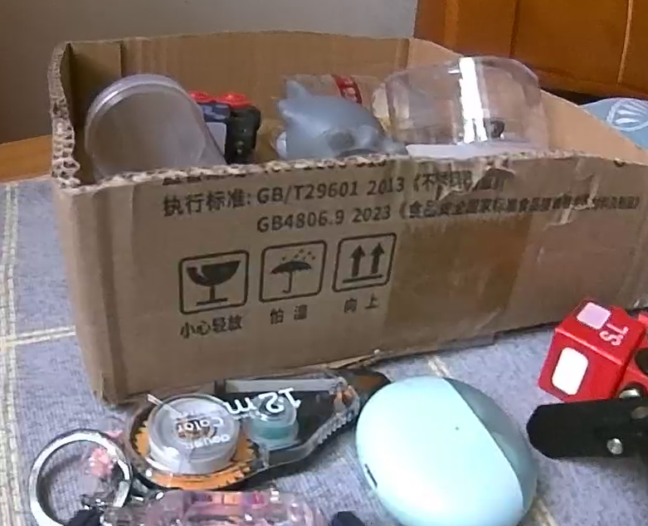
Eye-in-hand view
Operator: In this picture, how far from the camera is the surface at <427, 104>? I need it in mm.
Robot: 358
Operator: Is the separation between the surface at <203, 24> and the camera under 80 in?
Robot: Yes.
